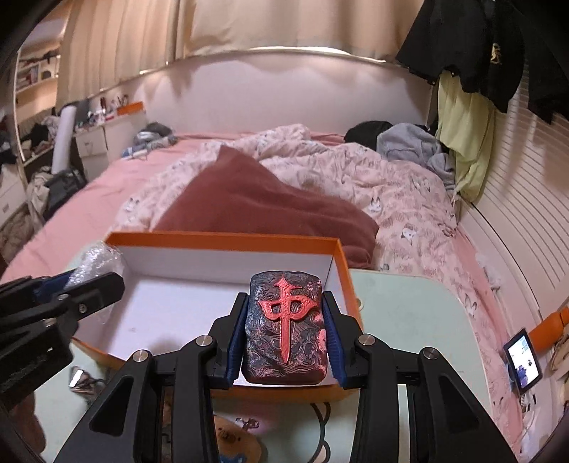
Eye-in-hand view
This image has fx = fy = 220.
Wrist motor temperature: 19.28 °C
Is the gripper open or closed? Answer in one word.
Open
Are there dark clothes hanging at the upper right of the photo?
Yes, there are.
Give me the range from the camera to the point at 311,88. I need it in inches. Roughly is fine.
About 38 in.
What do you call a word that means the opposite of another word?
An antonym
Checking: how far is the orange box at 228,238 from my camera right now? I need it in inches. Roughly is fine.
It's 8 in away.
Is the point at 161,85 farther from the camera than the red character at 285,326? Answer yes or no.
yes
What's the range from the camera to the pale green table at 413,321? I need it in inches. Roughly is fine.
Close to 8 in.
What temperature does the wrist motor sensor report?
The wrist motor sensor reports 19.28 °C.
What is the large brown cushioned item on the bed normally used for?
It is normally used for resting your head or body on.
